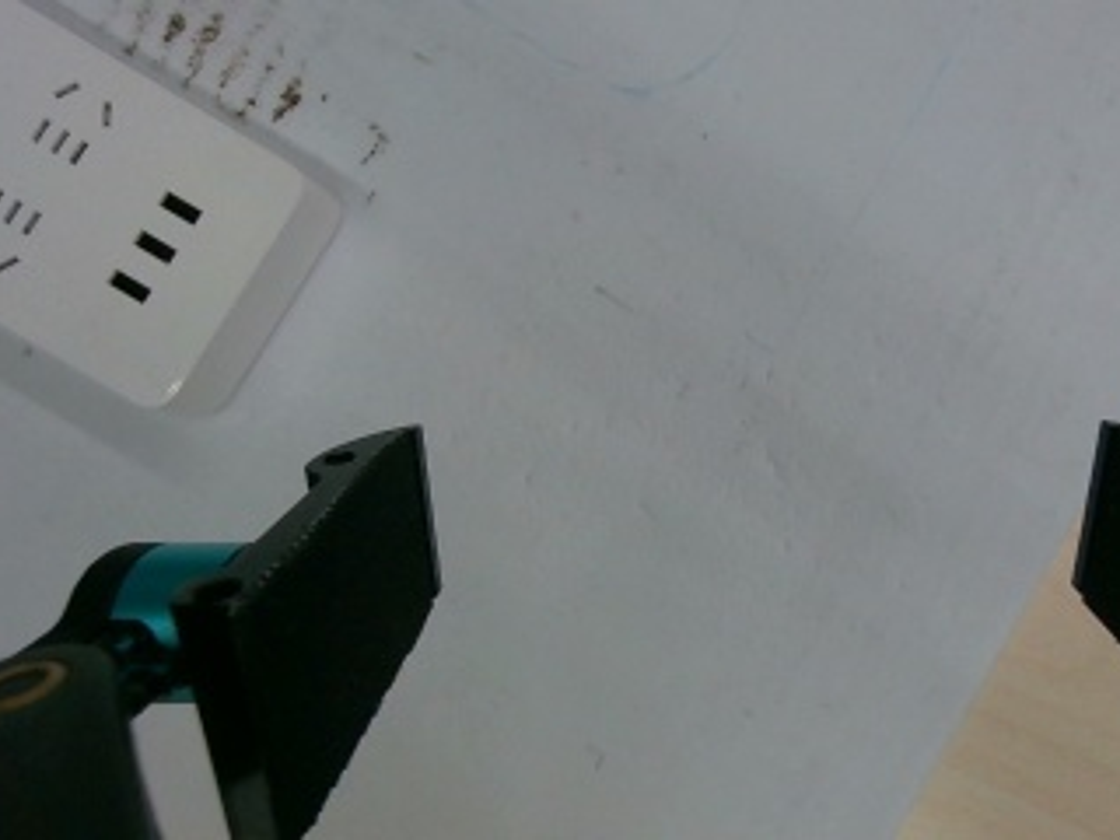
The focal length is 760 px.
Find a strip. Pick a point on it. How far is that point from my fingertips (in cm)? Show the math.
Where the fingertips would meet: at (733, 477), depth ~ 11.2 cm
Strip: at (92, 225), depth ~ 22.4 cm
Forward = object depth - fingertip depth = 22.4 - 11.2 = 11.2 cm
Right of the fingertips ~ -18.2 cm
Down from the fingertips ~ -6.7 cm
Distance = sqrt(forward**2 + right**2 + down**2) = sqrt(11.2**2 + (-18.2)**2 + (-6.7)**2) = 22.4 cm
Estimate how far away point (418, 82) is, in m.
0.260
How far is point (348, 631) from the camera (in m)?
0.078
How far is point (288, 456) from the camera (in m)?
0.253
